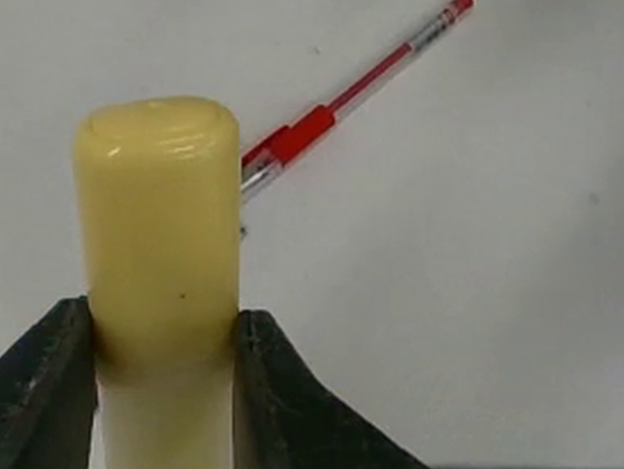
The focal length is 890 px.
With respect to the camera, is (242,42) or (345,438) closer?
(345,438)

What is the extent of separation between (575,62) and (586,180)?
0.05 m

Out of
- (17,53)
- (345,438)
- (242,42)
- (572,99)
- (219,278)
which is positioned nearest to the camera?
(345,438)

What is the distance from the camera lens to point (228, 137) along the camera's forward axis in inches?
4.72

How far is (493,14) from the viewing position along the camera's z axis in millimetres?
393

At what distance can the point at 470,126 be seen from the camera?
380mm

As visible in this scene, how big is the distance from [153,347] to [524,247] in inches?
10.46

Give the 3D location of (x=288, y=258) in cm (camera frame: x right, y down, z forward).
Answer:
(-1.0, 0.9, 34.8)

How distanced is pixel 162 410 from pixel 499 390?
240mm

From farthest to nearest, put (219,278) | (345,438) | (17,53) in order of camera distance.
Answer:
(17,53)
(219,278)
(345,438)

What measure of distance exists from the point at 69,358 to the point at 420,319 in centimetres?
25.4

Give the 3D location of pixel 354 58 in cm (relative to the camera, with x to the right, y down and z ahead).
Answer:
(1.7, -7.3, 37.2)

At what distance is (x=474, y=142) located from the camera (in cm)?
37.9

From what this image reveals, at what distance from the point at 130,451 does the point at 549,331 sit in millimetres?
253

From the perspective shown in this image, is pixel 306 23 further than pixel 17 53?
Yes

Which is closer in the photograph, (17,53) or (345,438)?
(345,438)

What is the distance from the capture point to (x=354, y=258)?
0.35 meters

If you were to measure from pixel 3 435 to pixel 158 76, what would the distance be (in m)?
0.28

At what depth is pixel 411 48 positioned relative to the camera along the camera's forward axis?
0.37 m

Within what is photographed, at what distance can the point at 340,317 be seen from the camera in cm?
34.9

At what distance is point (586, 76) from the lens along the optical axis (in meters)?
0.40

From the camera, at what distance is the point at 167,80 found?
34.9 centimetres

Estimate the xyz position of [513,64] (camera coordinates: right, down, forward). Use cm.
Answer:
(8.4, -7.2, 39.1)
